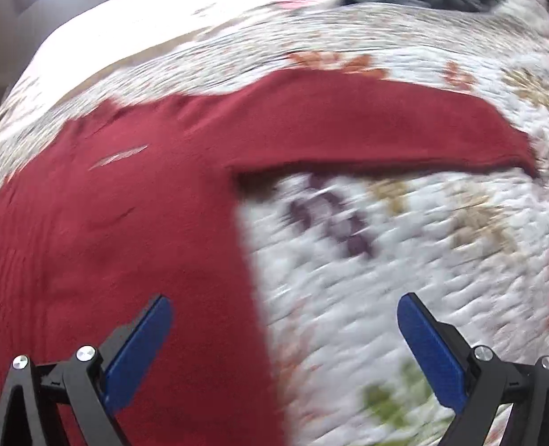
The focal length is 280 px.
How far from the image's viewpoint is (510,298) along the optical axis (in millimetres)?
169

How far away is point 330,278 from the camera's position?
0.636ft

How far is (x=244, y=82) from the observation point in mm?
347

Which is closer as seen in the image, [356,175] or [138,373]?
[138,373]

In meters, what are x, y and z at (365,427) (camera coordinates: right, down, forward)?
(0.062, 0.145, 0.147)

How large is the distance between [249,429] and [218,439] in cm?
2.9

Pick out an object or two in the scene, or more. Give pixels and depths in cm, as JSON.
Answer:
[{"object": "floral quilt", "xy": [440, 263], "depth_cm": 20.3}]

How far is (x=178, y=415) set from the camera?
6.71 inches

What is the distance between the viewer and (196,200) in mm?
250

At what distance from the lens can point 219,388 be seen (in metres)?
0.178

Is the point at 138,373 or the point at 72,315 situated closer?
the point at 138,373

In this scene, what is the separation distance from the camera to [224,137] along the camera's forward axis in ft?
0.915

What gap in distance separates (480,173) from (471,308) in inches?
5.54

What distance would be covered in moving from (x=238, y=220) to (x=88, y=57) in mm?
755

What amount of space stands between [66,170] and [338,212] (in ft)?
1.217

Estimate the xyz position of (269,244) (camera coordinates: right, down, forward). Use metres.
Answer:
(-0.004, 0.018, 0.230)

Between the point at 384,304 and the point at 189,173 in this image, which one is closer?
the point at 384,304

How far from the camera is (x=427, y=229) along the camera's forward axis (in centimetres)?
21.3
